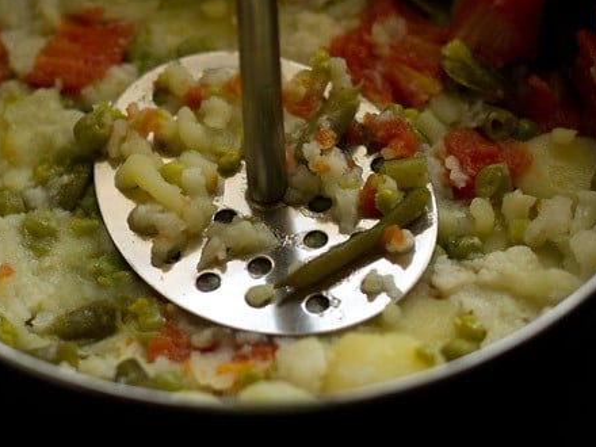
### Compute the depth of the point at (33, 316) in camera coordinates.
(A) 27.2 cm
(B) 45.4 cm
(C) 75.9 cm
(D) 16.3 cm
(B) 45.4 cm

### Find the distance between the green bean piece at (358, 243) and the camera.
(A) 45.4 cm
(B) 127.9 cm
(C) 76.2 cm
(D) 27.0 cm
(A) 45.4 cm

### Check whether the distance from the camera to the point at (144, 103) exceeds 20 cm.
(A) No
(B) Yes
(B) Yes

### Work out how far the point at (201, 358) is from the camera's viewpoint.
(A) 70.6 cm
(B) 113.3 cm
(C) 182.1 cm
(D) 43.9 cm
(D) 43.9 cm

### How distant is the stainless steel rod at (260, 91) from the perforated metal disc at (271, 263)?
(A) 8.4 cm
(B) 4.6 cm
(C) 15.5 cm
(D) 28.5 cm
(B) 4.6 cm

